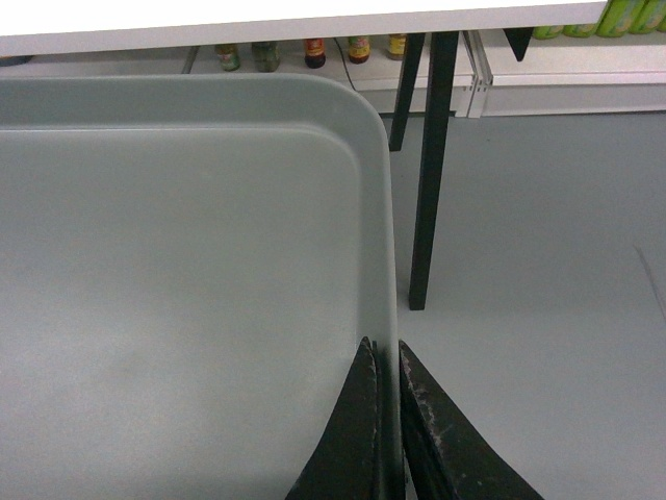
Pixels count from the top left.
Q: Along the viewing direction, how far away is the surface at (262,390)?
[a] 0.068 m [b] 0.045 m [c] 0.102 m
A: c
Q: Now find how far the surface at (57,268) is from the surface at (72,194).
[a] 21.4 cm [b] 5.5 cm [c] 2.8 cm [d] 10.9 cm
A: c
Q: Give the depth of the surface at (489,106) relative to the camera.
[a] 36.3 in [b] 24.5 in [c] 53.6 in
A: c
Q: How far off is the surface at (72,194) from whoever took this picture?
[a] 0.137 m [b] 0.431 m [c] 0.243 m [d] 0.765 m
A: a
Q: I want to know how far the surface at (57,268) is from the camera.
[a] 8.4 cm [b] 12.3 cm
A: b
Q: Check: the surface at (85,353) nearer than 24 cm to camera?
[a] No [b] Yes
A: b
